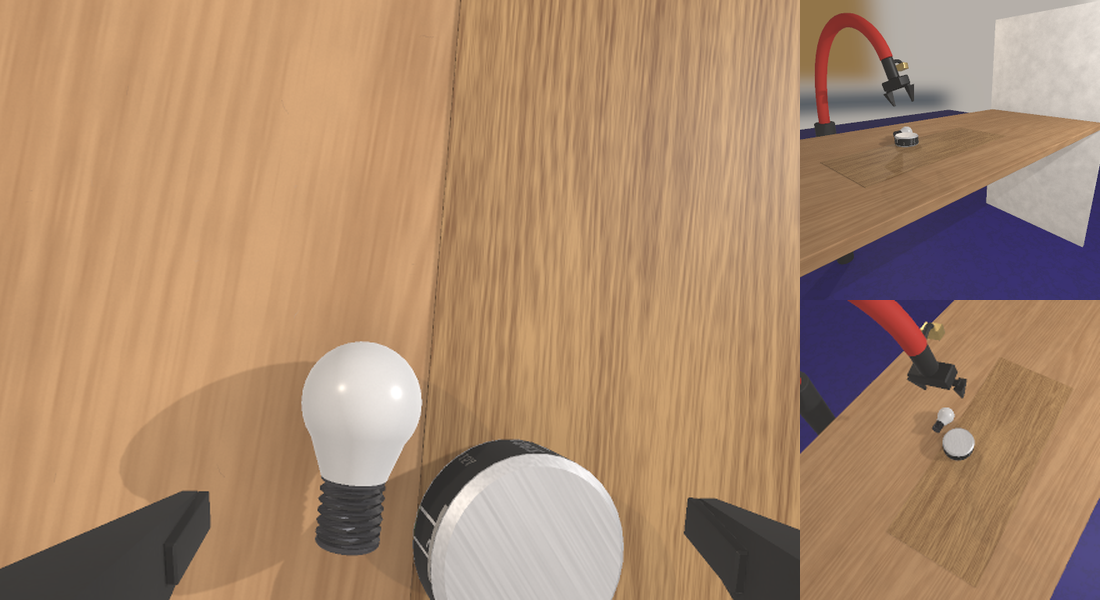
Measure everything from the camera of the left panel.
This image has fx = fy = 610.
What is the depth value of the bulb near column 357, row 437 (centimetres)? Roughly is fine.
22
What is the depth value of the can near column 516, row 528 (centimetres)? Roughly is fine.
24
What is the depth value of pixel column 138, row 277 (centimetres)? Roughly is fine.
24
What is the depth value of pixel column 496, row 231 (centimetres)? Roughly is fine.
27
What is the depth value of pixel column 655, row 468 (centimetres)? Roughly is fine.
30
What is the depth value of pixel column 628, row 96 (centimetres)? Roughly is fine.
29
